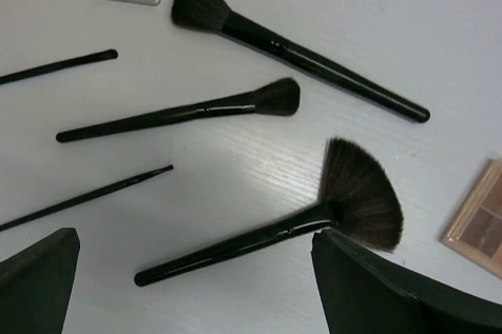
[request] If this photo were turned upside down, which would then appear lower in it: the black fan brush at column 356, row 204 or the thin stick at column 111, row 54?
[reply] The thin stick
[request] If a robot asked for the leftmost of the thin stick at column 111, row 54 and the black fan brush at column 356, row 204 picked the thin stick at column 111, row 54, did it make a mistake?
[reply] No
[request] Would you need to subtract from the thin stick at column 111, row 54's x-coordinate to reach the centre's x?
[reply] No
[request] Sweeping your gaze from the left side of the picture, which of the black fan brush at column 356, row 204 or the multicoloured palette at column 490, row 229 would you notice later?
[reply] The multicoloured palette
[request] Were the photo printed and hung upside down on a wall, which of the thin stick at column 111, row 54 or the multicoloured palette at column 490, row 229 would be seen nearer the floor?
[reply] The thin stick
